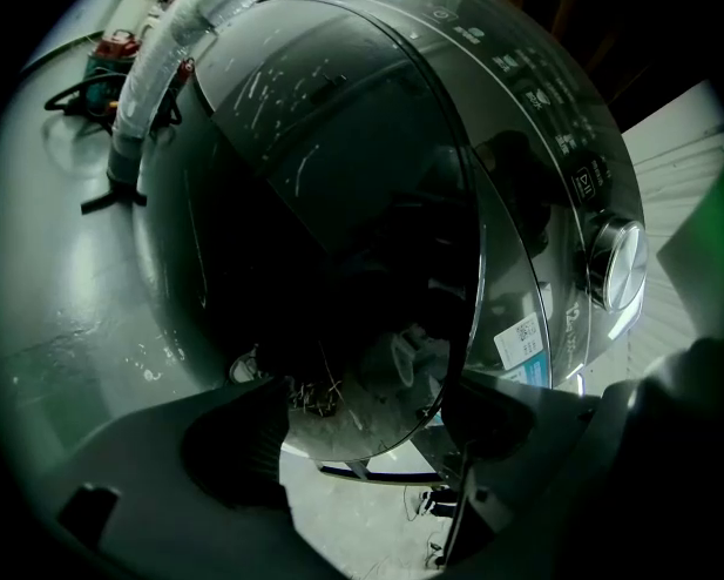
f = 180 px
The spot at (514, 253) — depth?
~3.0in.
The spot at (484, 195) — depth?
~2.8in.
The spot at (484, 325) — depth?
~3.7in.
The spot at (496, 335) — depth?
~3.7in.
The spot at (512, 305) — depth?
~3.4in.
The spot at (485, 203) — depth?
~2.8in.
